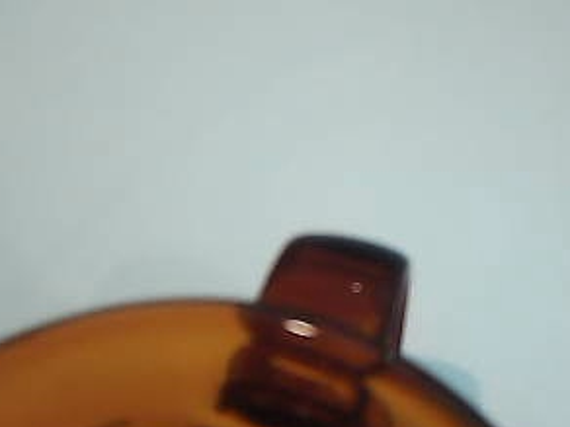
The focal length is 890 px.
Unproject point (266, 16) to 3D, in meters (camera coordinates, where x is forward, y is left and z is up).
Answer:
(0.180, 0.004, 0.040)

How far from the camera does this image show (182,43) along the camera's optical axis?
0.586ft

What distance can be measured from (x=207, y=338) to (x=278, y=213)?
0.245 feet

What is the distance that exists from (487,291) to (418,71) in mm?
49

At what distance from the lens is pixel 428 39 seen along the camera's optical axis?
169mm

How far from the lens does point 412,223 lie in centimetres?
14.6

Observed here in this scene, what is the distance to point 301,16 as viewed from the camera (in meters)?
0.178

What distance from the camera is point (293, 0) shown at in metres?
0.181

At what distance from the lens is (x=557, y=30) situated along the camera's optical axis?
0.166 meters

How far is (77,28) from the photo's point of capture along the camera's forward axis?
186 millimetres

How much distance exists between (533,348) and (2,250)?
90 millimetres

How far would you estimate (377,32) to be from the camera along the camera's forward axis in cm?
17.3

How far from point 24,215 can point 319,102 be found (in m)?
0.057

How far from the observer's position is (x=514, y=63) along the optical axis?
0.533ft

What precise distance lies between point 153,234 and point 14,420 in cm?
7.7

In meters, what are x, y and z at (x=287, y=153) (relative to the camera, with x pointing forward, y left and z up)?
(0.158, -0.001, 0.011)

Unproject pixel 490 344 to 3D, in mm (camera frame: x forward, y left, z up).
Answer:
(132, -31, -20)

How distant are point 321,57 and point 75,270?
0.061 metres
